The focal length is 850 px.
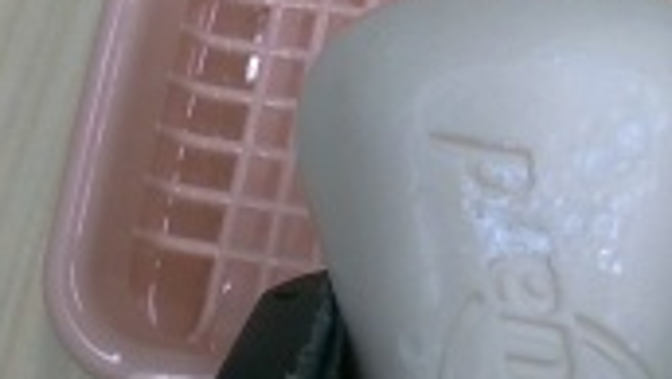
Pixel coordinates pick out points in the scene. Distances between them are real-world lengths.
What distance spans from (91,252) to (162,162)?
0.02 metres

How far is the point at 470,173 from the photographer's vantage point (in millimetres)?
74

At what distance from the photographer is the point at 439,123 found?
2.98 inches

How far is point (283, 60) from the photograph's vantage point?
172 millimetres

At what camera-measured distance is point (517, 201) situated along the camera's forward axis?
2.88 inches

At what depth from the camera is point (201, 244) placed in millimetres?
162

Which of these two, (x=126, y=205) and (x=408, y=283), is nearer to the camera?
(x=408, y=283)

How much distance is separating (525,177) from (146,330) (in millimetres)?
95

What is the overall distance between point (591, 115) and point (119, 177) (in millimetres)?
102

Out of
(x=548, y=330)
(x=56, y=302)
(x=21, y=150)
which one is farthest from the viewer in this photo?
(x=21, y=150)

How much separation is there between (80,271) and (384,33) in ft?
0.28

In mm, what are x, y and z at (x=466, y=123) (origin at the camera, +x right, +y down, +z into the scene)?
(12, -6, 75)

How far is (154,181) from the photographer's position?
16.2 cm

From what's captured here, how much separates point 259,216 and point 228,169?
0.01 m

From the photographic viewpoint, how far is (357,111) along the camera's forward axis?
0.261 feet

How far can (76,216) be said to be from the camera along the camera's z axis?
15.2 cm

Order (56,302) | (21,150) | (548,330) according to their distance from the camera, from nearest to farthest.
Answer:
(548,330)
(56,302)
(21,150)

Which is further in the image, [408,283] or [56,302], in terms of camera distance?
[56,302]

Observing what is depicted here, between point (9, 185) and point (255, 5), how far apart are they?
0.07 metres

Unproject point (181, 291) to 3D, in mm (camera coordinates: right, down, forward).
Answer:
(-28, 19, 160)

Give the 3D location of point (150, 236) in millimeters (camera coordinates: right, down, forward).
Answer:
(-33, 9, 161)

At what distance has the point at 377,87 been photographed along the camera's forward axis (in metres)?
0.08
